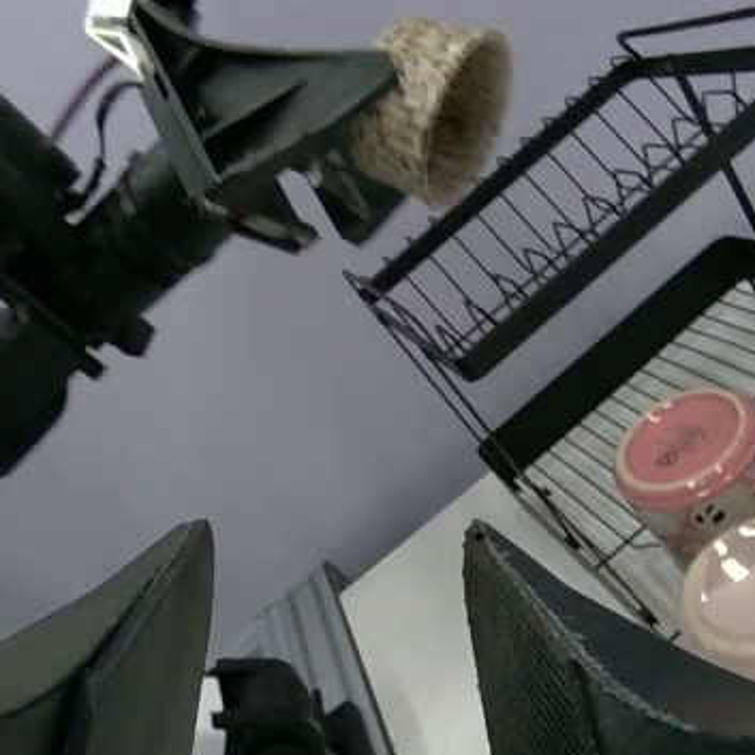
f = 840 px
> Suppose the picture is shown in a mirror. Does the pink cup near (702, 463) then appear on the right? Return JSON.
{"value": "no"}
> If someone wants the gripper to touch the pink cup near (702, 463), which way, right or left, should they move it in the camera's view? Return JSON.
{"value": "right"}
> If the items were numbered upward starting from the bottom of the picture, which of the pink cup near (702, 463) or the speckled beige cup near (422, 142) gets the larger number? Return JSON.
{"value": "the speckled beige cup"}
